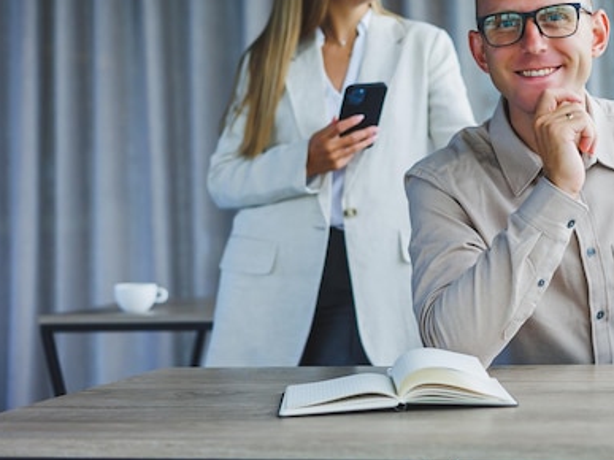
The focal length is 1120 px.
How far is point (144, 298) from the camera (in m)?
3.162
